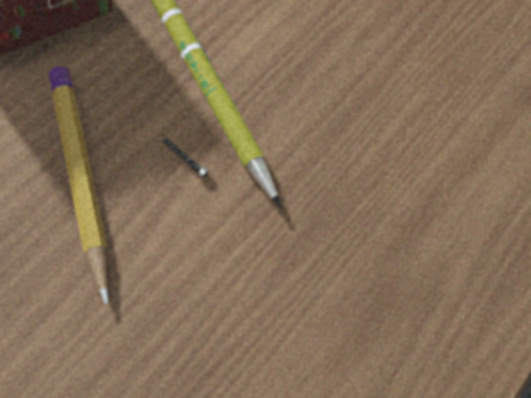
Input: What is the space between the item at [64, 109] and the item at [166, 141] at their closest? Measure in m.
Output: 0.029
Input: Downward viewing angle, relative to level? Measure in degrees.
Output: 64
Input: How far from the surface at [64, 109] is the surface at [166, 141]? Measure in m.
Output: 0.041
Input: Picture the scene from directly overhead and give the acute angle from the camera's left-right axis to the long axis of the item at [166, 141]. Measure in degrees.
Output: 41
